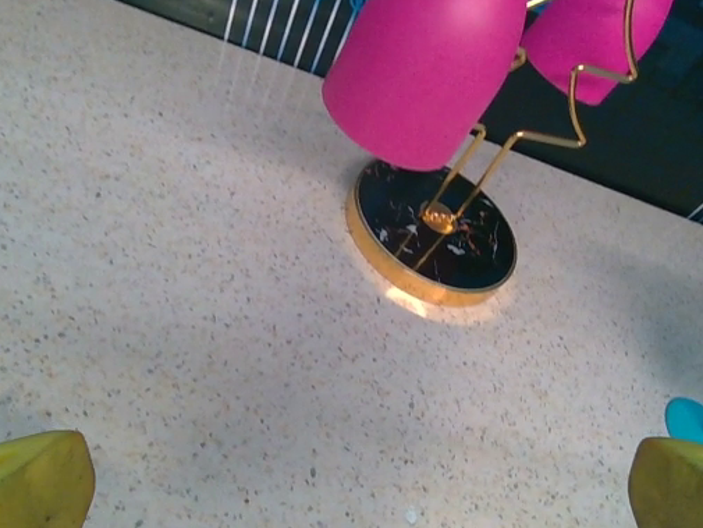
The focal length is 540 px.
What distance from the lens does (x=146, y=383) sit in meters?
0.307

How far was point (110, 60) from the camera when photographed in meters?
0.463

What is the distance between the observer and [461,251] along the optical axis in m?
0.448

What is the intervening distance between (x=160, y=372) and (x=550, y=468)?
0.881ft

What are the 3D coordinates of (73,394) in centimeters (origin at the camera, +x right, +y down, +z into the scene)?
(-14.9, 7.0, 28.8)

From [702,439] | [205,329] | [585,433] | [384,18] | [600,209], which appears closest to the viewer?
[384,18]

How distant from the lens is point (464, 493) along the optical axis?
33.9cm

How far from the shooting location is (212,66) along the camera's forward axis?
1.681ft

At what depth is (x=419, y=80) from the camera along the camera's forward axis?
0.804 feet

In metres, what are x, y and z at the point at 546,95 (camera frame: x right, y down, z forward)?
(0.212, -0.183, 0.586)

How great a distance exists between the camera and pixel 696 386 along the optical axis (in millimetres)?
490

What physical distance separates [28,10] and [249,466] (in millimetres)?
431

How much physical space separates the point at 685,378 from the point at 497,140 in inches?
12.42

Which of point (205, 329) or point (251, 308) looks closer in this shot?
point (205, 329)

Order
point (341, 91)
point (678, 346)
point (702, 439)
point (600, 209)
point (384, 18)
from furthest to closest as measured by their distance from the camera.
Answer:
1. point (600, 209)
2. point (678, 346)
3. point (702, 439)
4. point (341, 91)
5. point (384, 18)

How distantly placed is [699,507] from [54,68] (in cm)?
49.7

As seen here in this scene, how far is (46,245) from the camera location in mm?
335

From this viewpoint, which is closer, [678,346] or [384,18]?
[384,18]

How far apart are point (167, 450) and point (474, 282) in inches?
10.11

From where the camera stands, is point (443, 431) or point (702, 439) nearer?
point (443, 431)

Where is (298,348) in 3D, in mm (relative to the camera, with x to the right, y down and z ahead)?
(-35, 56, 358)

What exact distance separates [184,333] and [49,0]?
0.358 m

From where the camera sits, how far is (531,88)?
0.581 meters
